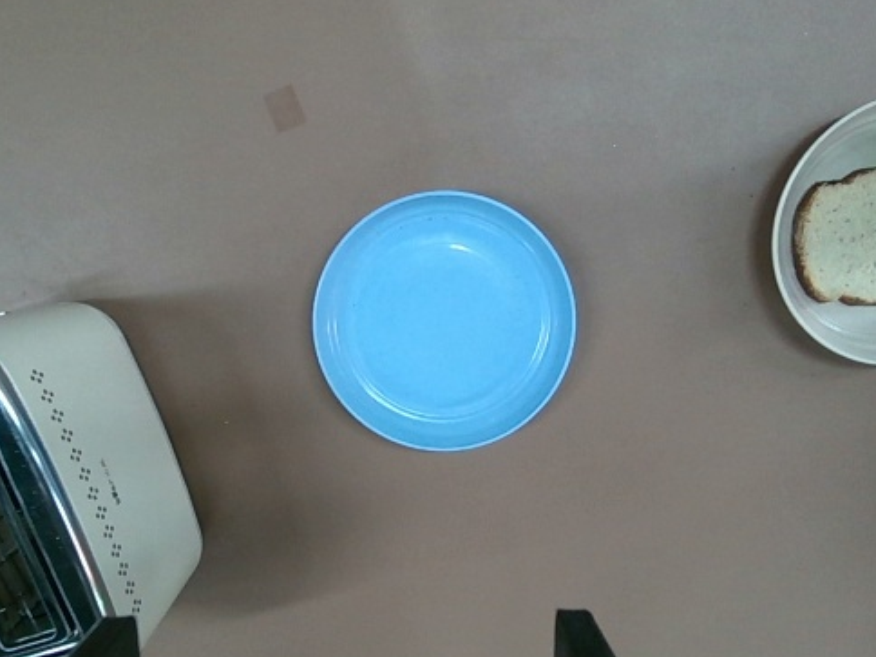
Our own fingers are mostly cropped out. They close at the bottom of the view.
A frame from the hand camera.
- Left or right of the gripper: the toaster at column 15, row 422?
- Confirmed: left.
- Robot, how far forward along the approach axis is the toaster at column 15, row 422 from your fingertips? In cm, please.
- Looks like 22.8 centimeters.
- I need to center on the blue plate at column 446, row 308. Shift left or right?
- Right for the blue plate at column 446, row 308.
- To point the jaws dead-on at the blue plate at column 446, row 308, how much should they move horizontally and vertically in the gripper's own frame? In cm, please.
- Move 4.8 centimeters right and 7.0 centimeters up.
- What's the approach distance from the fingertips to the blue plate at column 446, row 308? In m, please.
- About 0.387 meters, forward only.
